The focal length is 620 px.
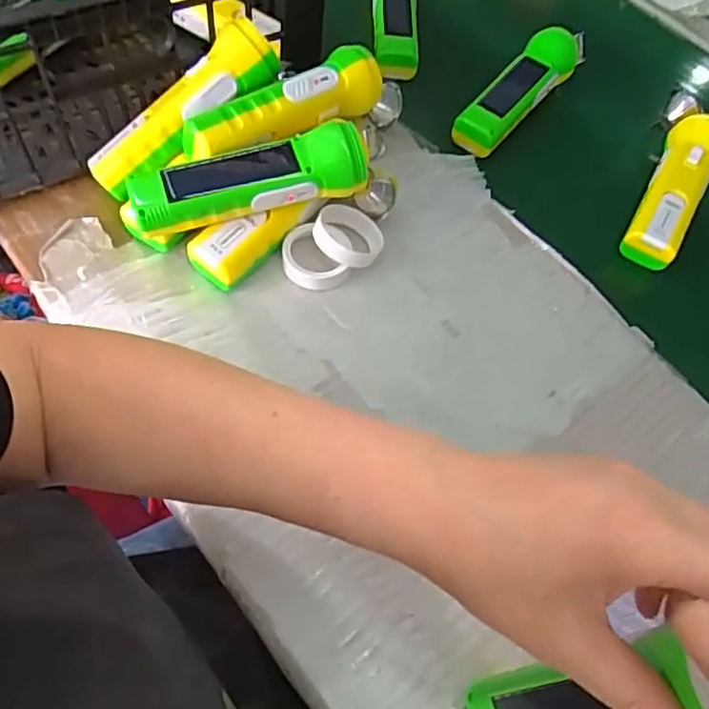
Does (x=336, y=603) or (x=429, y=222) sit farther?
(x=429, y=222)

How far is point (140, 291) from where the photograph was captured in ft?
1.445

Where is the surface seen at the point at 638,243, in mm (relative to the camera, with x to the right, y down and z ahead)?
(218, -85, 478)

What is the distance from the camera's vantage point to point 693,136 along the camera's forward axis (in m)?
0.493

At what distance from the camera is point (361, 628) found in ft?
1.132

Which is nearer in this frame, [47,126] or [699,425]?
[699,425]

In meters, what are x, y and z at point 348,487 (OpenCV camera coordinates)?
(-0.002, 0.052, 0.243)

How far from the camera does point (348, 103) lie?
1.541 ft

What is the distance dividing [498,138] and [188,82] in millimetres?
252

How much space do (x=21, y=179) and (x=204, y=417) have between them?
32.5 centimetres

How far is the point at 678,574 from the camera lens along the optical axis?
19.3 cm

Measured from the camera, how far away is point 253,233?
17.32 inches

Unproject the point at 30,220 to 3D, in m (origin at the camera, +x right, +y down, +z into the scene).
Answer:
(-0.242, -0.100, 0.466)

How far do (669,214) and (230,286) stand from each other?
0.336m

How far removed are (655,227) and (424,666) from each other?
35.4 cm

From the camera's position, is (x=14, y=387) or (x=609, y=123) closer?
(x=14, y=387)

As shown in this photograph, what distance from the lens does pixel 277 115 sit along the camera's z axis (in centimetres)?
44.7

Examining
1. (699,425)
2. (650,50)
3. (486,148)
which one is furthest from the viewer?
(650,50)

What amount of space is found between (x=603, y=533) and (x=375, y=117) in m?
0.411

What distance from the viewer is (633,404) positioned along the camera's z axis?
41.9 cm

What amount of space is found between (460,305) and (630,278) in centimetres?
15.2

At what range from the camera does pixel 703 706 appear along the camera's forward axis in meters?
0.213

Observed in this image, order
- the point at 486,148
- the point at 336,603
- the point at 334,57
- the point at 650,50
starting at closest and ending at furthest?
the point at 336,603
the point at 334,57
the point at 486,148
the point at 650,50
